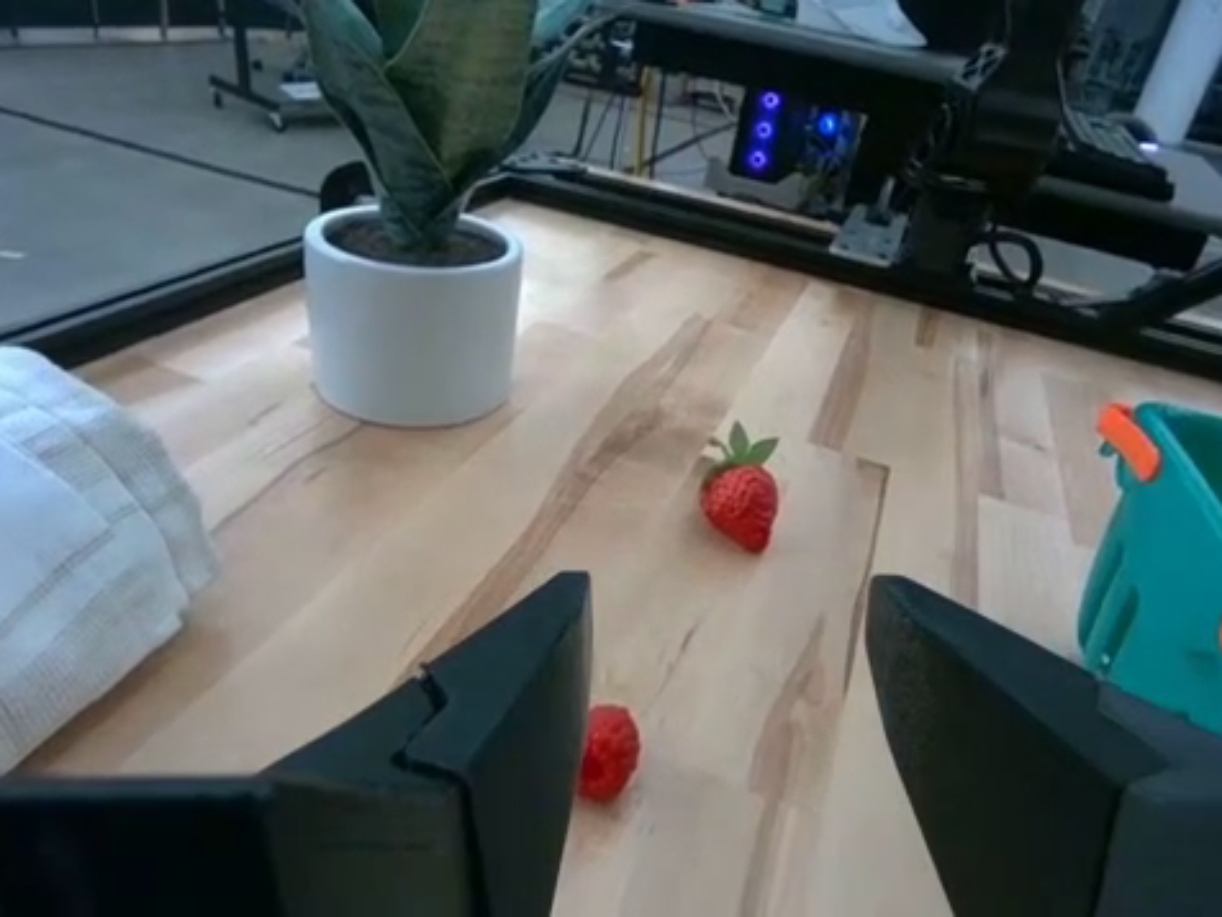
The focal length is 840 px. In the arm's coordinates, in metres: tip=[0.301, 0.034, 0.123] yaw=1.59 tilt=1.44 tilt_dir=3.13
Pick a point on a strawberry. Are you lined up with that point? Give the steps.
Strawberry: at (743, 497)
Where the gripper would land if it went straight down: below the image
Error right in the image ~ 0.050 m
Error up in the image ~ 0.237 m
Image right, in the arm's axes = (cos(yaw), sin(yaw)) = (cos(1.59), sin(1.59)) = (-0.019, 1.000)
Image up, in the arm's axes = (-sin(yaw), cos(yaw)) = (-1.000, -0.019)
Move = error right * image right + error up * image up = 0.050 * (-0.019, 1.000) + 0.237 * (-1.000, -0.019) = (-0.238, 0.045) m
Goal = tip + move = (0.301, 0.034) + (-0.238, 0.045) = (0.063, 0.079) m
Length of the move = sqrt((-0.238)**2 + 0.045**2) = 0.242 m
Lined up (within 0.02 m)? 0.242 >= 0.02, so no
